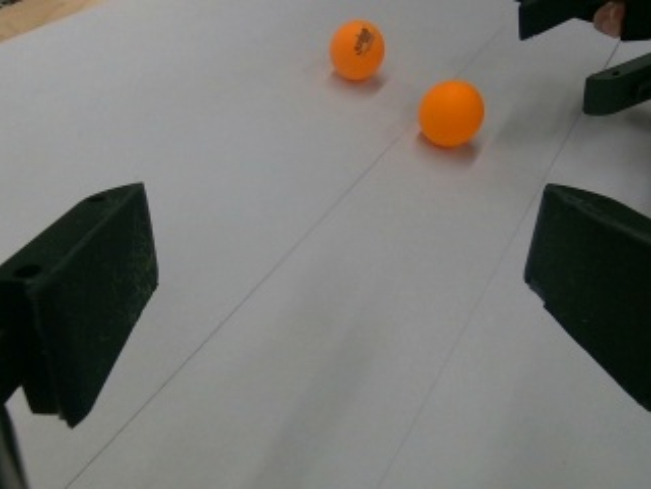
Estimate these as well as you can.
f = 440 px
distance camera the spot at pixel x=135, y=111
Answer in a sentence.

The depth at the spot at pixel x=135, y=111 is 290 mm.

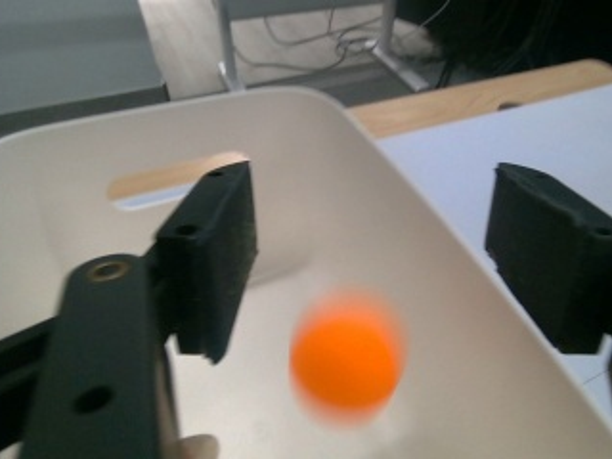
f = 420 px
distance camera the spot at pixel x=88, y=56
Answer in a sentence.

The depth at the spot at pixel x=88, y=56 is 1468 mm.

